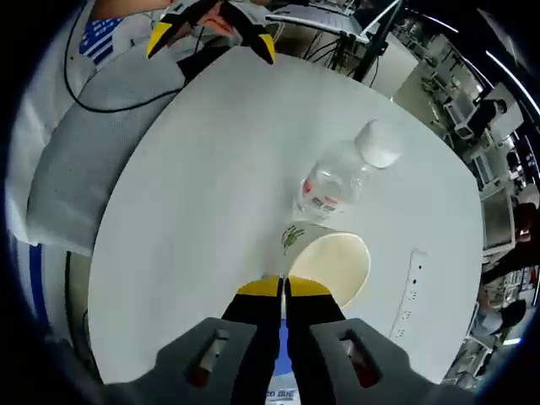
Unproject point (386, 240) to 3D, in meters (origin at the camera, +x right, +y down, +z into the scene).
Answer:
(0.184, 0.078, 0.265)

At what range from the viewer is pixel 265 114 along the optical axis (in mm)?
305

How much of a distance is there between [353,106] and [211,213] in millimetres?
385

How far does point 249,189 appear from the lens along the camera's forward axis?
254mm

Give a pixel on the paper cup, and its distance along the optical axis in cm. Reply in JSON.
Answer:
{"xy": [325, 260], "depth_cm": 11.2}

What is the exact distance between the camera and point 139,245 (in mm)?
196

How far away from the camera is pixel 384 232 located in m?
0.27

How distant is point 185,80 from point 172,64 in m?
0.06

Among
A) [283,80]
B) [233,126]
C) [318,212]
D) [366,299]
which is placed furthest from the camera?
[283,80]

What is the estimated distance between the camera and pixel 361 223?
26.7 centimetres

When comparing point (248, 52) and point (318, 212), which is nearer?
point (318, 212)

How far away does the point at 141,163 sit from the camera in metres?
0.23

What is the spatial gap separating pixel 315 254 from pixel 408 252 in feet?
0.93

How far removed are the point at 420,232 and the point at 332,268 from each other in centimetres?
31.4

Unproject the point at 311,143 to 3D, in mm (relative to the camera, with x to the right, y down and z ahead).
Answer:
(55, -93, 300)

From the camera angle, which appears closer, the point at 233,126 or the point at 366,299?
the point at 366,299

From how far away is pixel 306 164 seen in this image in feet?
0.93

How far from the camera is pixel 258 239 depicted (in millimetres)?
233
